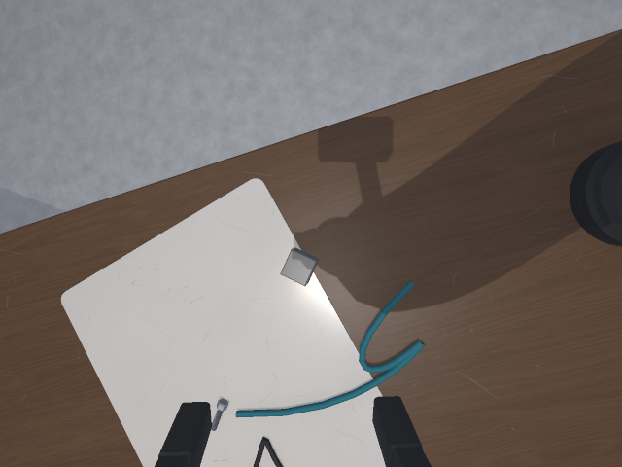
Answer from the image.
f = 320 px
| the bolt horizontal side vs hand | left |
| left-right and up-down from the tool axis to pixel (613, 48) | right 0.278 meters / up 0.159 meters |
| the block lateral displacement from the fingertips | right 0.005 meters |
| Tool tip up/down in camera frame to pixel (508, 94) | up |
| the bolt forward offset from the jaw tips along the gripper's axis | 0.182 meters |
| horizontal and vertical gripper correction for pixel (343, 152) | right 0.049 meters / up 0.072 meters |
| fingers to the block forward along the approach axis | 0.188 meters |
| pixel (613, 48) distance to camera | 0.274 meters |
